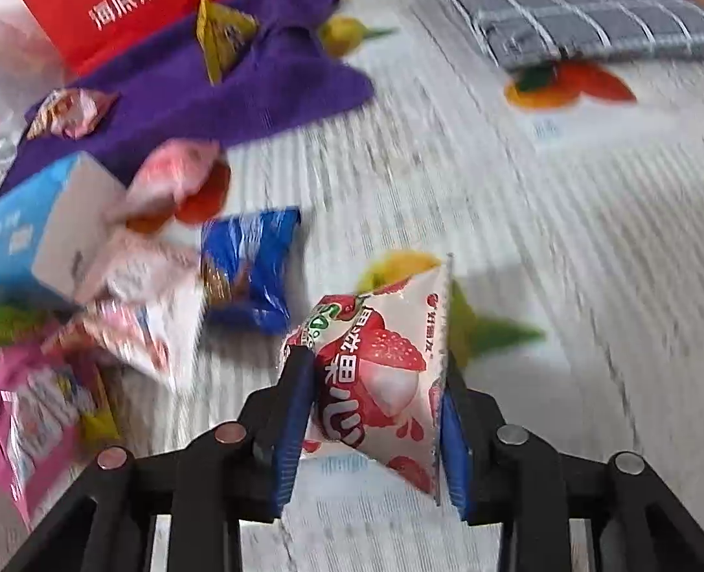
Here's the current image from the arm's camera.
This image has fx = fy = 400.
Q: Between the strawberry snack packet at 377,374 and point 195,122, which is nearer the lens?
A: the strawberry snack packet at 377,374
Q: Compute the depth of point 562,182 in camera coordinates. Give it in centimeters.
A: 16 centimeters
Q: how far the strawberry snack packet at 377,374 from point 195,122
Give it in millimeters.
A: 196 millimeters
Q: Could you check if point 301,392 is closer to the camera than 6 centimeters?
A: no
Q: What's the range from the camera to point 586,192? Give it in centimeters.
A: 15 centimeters
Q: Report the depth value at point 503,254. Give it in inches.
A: 6 inches
